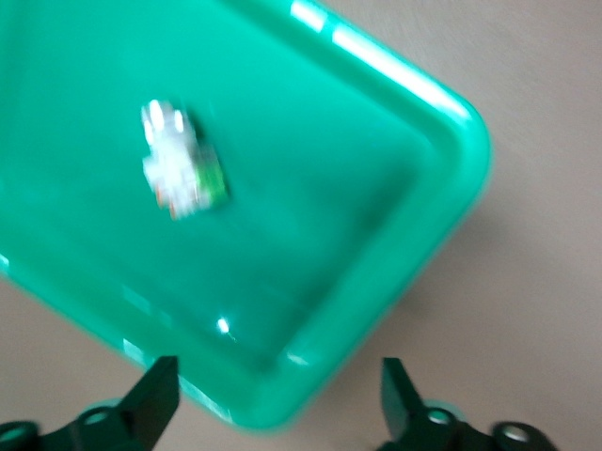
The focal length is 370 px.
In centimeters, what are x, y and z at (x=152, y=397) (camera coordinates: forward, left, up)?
(12.5, 5.2, -5.8)

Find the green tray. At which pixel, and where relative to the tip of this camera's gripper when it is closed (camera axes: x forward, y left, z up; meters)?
[442, 123], offset (0.027, -0.084, 0.118)

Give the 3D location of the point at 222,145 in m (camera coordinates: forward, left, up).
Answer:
(0.234, 0.052, 0.054)

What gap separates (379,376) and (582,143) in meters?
0.20

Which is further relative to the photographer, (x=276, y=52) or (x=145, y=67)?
(x=145, y=67)

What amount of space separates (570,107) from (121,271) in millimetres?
315

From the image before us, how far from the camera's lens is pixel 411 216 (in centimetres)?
21.2

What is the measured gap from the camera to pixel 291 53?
0.21 m

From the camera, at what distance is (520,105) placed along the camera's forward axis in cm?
19.0

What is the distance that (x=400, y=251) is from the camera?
21.1cm

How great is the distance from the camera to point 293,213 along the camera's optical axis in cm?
23.9

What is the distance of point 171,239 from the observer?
26.7cm

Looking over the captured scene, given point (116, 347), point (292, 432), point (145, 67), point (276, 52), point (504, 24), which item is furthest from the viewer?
point (292, 432)

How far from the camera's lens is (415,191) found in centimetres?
21.4

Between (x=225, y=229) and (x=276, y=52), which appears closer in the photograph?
(x=276, y=52)

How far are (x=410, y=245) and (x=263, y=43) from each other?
143mm

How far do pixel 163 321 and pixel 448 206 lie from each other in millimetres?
235

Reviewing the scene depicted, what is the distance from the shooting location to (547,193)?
0.20m
